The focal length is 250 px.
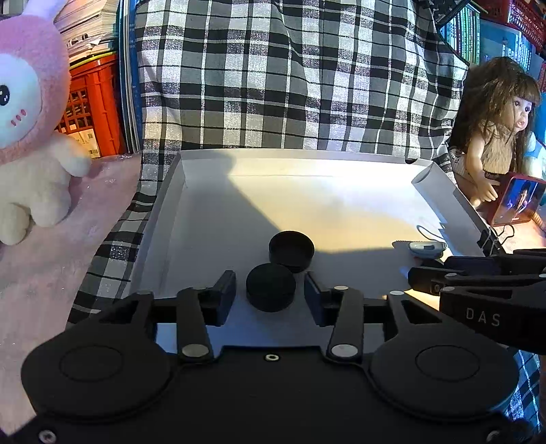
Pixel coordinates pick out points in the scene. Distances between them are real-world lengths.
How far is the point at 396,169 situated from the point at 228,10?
0.836ft

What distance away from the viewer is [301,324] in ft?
0.511

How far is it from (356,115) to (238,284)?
8.47 inches

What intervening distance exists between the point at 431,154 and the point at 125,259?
35.8cm

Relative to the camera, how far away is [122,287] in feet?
0.524

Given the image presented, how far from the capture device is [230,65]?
0.217m

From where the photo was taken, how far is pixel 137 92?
0.842 feet

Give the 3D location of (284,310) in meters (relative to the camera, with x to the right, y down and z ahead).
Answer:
(0.009, 0.063, 0.162)

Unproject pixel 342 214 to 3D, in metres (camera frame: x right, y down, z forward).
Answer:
(0.066, 0.000, 0.232)

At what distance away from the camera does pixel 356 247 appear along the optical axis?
0.205 m

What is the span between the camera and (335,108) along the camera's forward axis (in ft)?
0.834

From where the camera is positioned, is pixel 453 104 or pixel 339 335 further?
pixel 453 104

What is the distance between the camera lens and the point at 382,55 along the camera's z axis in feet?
0.752

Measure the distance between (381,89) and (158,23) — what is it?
249 mm

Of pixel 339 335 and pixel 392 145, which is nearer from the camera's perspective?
pixel 339 335

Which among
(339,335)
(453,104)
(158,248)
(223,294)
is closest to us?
(339,335)

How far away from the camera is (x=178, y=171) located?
0.757 feet
